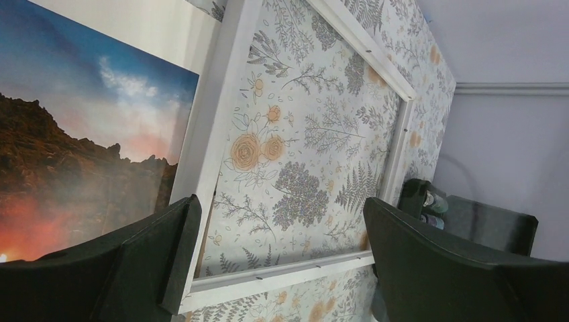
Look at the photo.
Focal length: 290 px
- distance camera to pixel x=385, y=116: 53.4 centimeters
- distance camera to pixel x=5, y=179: 16.8 centimeters
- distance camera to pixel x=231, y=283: 28.5 centimeters
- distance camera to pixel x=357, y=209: 51.9 centimeters
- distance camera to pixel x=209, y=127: 23.5 centimeters
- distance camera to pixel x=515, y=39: 59.4 centimeters
